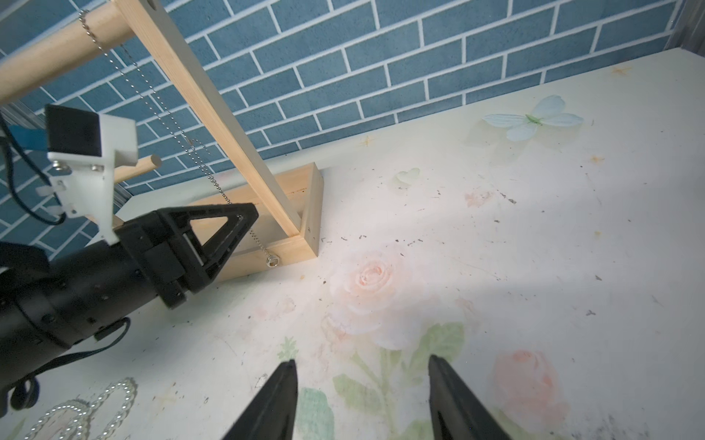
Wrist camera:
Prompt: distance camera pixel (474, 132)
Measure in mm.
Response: 378 millimeters

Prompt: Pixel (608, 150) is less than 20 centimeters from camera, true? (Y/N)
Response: N

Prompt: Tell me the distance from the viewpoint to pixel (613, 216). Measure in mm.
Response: 234 millimeters

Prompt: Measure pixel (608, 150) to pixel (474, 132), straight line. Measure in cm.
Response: 15.4 centimeters

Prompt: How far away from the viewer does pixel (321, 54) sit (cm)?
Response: 42.8 centimeters

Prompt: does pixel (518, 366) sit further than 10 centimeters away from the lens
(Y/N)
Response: Y

